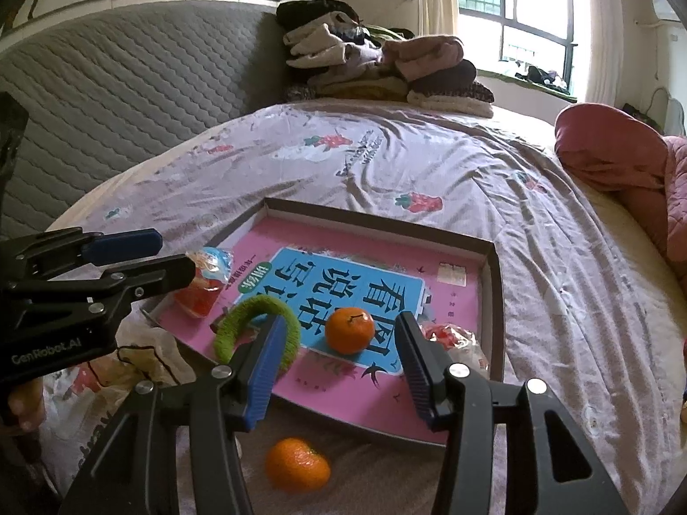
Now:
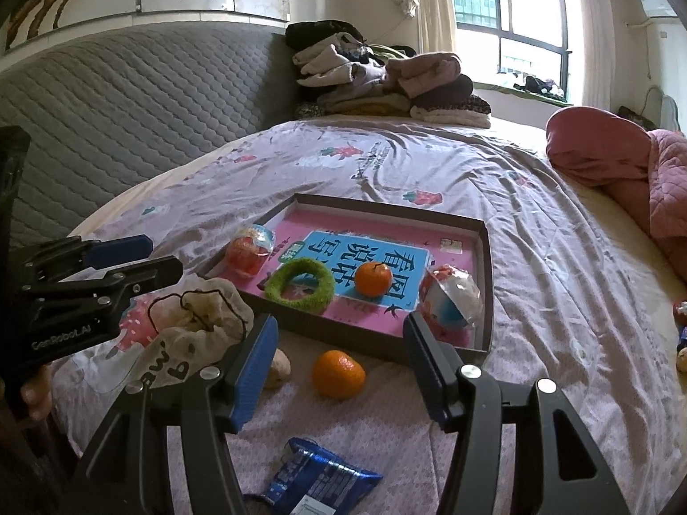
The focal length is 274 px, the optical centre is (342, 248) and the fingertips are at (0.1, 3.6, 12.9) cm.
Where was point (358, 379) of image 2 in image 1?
[320, 481]
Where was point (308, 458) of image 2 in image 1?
out of view
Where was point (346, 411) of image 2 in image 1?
[308, 502]
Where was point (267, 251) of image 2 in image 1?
[221, 282]
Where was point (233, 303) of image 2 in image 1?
[172, 363]
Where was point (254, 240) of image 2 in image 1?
[203, 272]
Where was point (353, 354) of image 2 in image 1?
[317, 439]
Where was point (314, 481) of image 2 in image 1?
out of view
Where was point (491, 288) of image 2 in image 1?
[500, 336]
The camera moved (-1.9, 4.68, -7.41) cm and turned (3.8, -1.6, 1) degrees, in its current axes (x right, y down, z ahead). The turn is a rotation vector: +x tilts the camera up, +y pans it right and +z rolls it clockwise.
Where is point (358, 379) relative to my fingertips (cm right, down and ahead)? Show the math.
In image 1: (320, 481)
Lens distortion: too large to triangulate
Estimated depth ≈ 18.0 cm
Right of the camera ≈ 1.1 cm
Down from the camera ≈ 9.4 cm
From the fingertips = (right, down, depth) − fingertips = (1.1, 9.4, 18.0) − (0.1, 3.6, 12.9) = (1.0, 5.8, 5.1) cm
Between the fingers? no
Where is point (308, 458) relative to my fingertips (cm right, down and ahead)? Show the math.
In image 1: out of view, so can't triangulate
Estimated depth ≈ 13.4 cm
Right of the camera ≈ -2.1 cm
Down from the camera ≈ 13.2 cm
From the fingertips = (right, down, depth) − fingertips = (-2.1, 13.2, 13.4) − (0.1, 3.6, 12.9) = (-2.2, 9.6, 0.5) cm
Between the fingers? no
